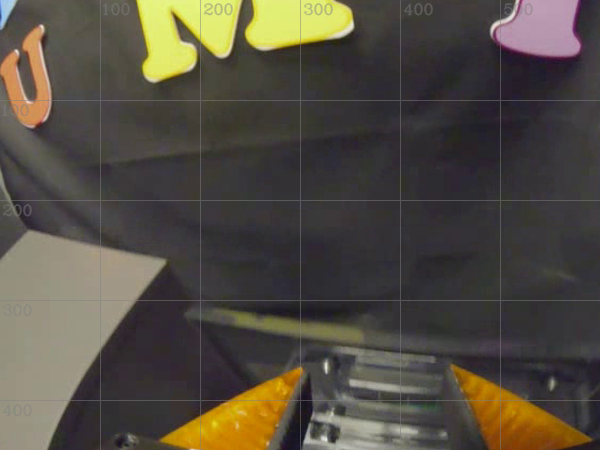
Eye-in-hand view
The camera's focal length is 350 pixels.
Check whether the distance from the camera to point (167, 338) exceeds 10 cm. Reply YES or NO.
YES.
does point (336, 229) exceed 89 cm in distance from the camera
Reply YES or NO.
NO.
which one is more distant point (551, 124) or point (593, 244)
Ranking point (551, 124) and point (593, 244) by depth, the farther comes out as point (593, 244).
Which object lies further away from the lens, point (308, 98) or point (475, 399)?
Checking point (308, 98) against point (475, 399), the farther from the camera turns out to be point (308, 98).
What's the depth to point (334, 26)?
Seen from the camera, point (334, 26) lies at a depth of 38 cm.
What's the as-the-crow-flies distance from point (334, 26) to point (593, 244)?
Straight-line distance, point (334, 26) to point (593, 244): 63 cm.
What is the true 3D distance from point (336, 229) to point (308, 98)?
distance from point (336, 229) to point (308, 98) is roughly 32 cm
